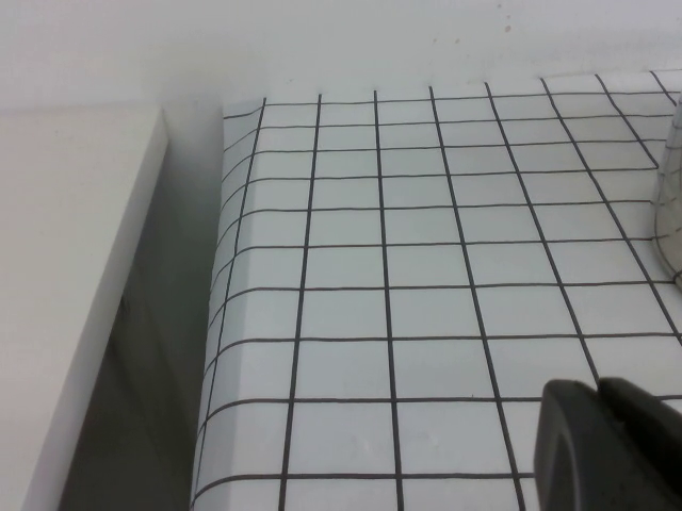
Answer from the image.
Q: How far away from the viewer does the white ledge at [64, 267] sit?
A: around 39.9 centimeters
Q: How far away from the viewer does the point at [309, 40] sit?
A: around 51.3 centimeters
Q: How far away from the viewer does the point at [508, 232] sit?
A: around 39.0 centimeters
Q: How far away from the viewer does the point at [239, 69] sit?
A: around 52.5 centimeters
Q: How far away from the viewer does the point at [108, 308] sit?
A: around 39.1 centimeters
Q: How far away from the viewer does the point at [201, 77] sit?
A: around 52.8 centimeters
